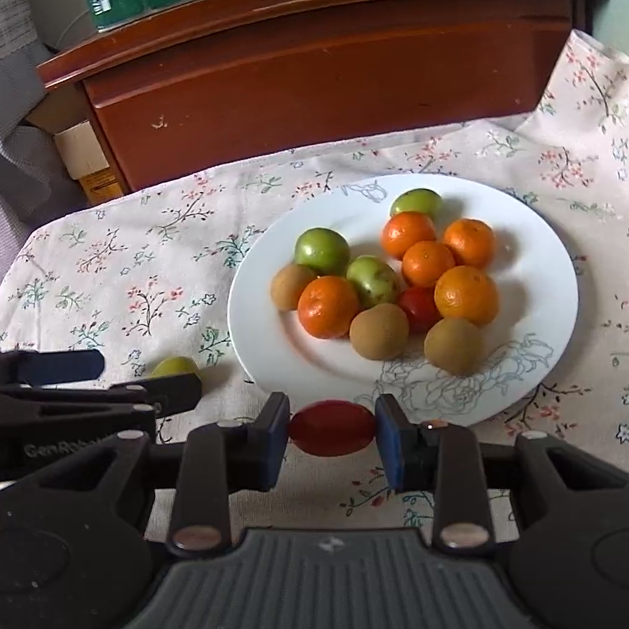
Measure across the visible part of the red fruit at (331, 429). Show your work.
Actual size ≈ 1.8 cm
Edge pixels: (331, 399), (331, 457)
Size in pixels = 457 - 399 = 58 px
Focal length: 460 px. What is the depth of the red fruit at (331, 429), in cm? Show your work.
Distance from the camera = focal length · actual size / size in pixels = 460 · 1.8 / 58 = 14.3 cm
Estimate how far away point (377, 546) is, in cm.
5.5
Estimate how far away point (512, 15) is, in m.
0.293
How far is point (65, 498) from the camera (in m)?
0.058
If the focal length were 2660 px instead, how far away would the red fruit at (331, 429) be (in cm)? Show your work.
Distance from the camera = focal length · actual size / size in pixels = 2660 · 1.8 / 58 = 82.6 cm
